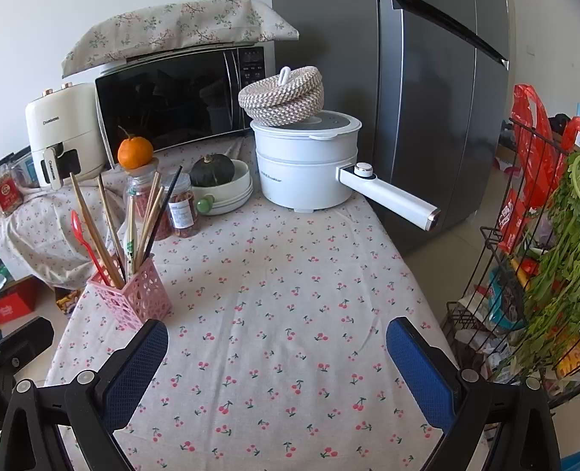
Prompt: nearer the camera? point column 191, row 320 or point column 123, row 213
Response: point column 191, row 320

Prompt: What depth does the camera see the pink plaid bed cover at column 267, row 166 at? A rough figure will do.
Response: There isn't a pink plaid bed cover in this view.

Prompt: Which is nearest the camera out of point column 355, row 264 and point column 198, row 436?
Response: Should be point column 198, row 436.

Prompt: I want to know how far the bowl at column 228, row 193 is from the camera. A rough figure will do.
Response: It's 52 cm away.

